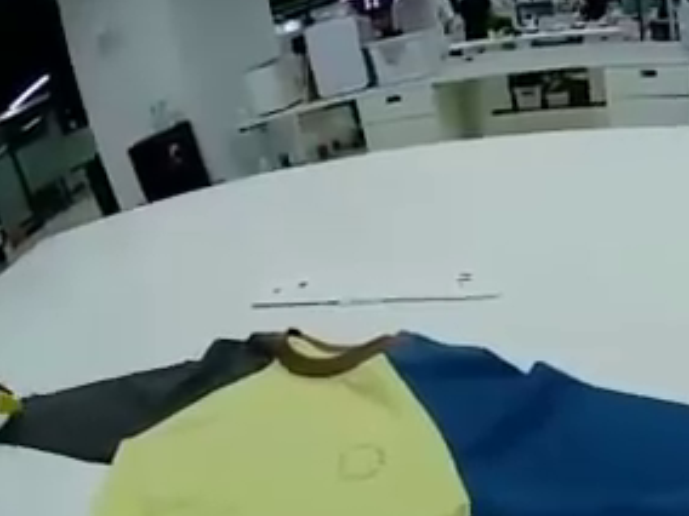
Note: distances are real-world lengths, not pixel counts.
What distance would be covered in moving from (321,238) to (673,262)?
0.469m

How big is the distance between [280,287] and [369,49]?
2008mm

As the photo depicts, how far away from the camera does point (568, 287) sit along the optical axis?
1.433 feet

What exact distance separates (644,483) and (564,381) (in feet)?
0.338

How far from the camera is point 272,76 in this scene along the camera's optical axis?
256.2cm

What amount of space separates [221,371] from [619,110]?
6.769 feet

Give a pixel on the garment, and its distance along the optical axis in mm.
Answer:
(396,478), 298 mm

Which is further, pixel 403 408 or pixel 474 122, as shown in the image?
pixel 474 122

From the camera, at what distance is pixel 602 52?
88.46 inches

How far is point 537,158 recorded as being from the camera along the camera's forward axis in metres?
0.814

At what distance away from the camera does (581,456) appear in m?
0.265

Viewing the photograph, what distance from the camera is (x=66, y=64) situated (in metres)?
3.060

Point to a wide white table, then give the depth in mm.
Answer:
[687, 306], 356 mm

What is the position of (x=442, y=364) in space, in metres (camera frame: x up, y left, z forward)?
(-0.081, -0.074, 0.375)

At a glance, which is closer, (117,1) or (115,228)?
(115,228)

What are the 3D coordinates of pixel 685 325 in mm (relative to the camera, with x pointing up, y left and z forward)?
(-49, -266, 336)

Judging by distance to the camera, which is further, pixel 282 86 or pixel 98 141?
pixel 98 141

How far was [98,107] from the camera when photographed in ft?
9.867

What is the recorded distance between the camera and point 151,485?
35.8 centimetres
